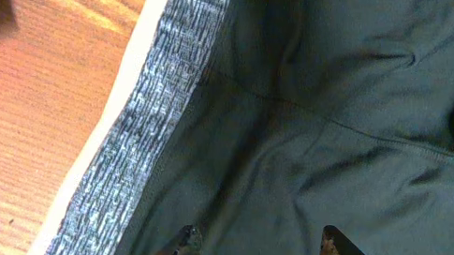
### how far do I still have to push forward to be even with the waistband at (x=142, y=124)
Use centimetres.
10.7 centimetres

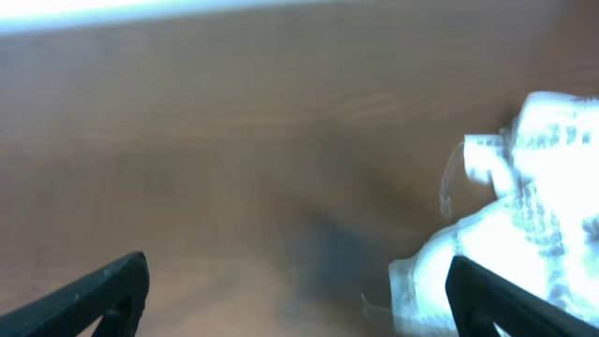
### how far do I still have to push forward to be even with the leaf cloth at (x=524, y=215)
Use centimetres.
15.1 centimetres

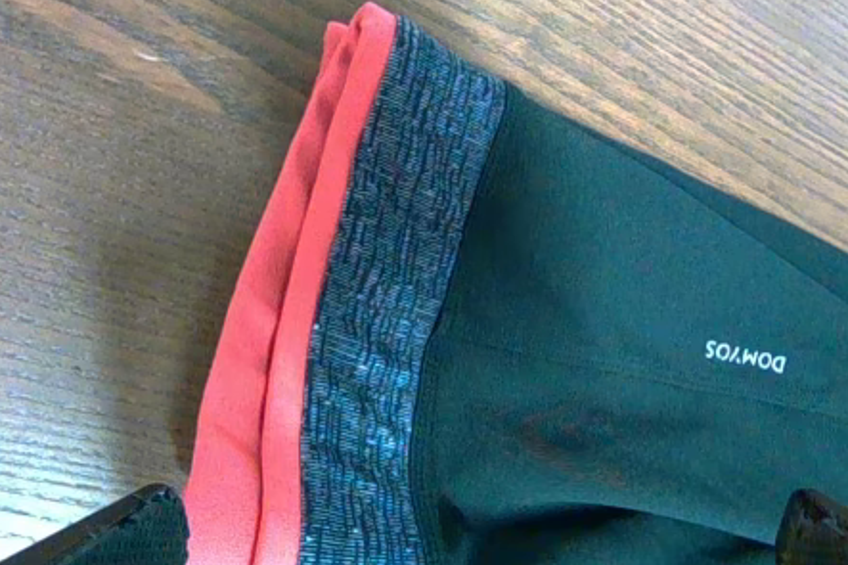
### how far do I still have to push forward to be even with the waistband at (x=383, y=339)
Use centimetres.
8.5 centimetres

